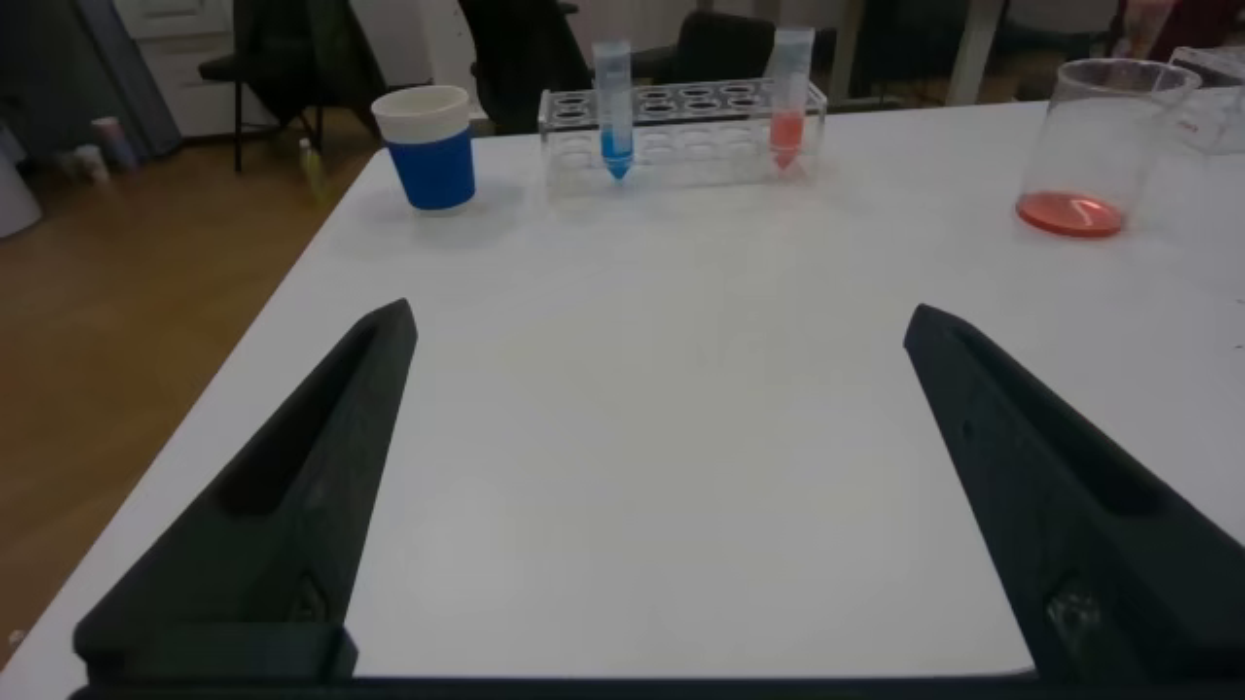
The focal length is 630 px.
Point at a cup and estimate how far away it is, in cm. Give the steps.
Position in the image: (442, 177)
Edges: (419, 88), (428, 208)
Apparent span = √((428 - 419)² + (208 - 88)²) = 120 px
Actual span ≈ 10.4 cm
Depth = focal length · actual span / apparent span = 630 · 10.4 / 120 = 54.6 cm
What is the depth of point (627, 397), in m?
0.35
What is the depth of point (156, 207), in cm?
234.9
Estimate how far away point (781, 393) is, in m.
0.35
